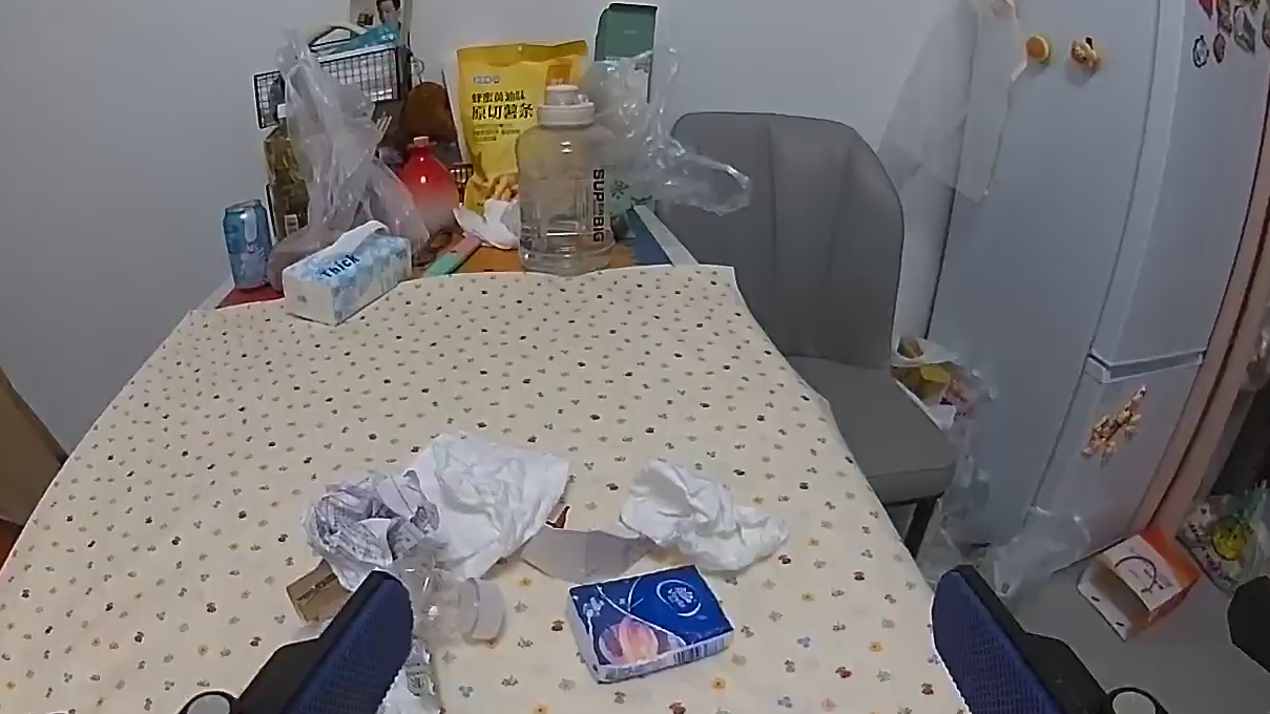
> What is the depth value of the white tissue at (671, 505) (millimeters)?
It's about 382 millimeters away.
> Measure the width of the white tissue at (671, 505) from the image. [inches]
About 1.8 inches, judging by the image.
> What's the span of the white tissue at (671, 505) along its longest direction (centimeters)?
I make the white tissue at (671, 505) about 9.4 centimeters.
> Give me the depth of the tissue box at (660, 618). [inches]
About 12.5 inches.
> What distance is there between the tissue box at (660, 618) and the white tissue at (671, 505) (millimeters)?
It's about 81 millimeters.
